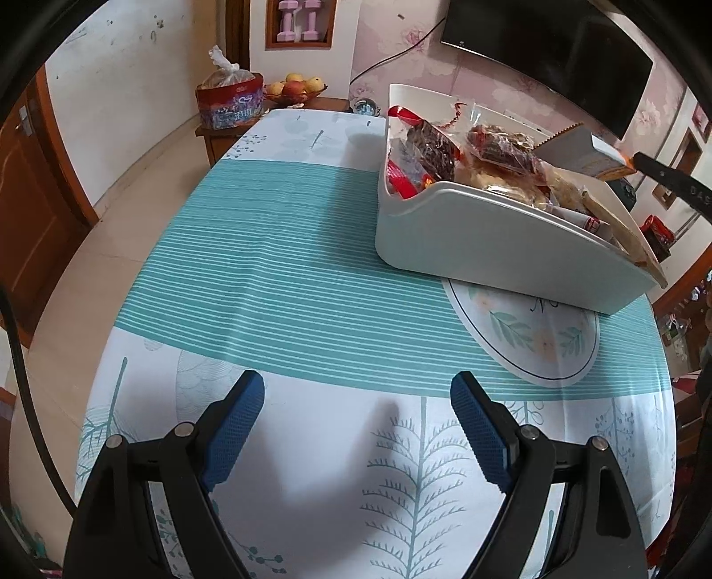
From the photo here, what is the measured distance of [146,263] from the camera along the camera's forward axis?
0.182 metres

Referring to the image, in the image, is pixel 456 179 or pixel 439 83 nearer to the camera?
pixel 456 179

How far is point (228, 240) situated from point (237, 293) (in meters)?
0.054

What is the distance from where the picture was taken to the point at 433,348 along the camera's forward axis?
0.174m

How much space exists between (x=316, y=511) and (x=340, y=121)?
45.5cm

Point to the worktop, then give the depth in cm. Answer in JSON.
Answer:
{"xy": [276, 284], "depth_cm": 18.5}

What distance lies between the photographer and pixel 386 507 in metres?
0.118

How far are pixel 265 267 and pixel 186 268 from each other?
0.217 ft

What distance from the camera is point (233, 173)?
10.02 inches

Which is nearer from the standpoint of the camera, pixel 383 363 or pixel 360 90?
pixel 383 363

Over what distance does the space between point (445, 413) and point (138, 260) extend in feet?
4.366

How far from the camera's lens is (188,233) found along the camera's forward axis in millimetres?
203

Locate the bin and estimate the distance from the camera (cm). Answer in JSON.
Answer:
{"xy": [489, 240], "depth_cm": 15.2}

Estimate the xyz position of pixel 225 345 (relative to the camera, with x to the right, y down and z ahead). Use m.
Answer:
(-0.080, 0.027, 0.157)

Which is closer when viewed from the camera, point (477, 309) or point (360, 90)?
point (477, 309)

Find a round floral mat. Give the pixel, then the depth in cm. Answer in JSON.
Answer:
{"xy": [534, 343], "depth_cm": 18.4}

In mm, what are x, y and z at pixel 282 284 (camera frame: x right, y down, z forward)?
(-50, -12, 186)

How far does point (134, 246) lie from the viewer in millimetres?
985

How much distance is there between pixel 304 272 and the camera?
193mm

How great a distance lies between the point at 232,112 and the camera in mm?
646
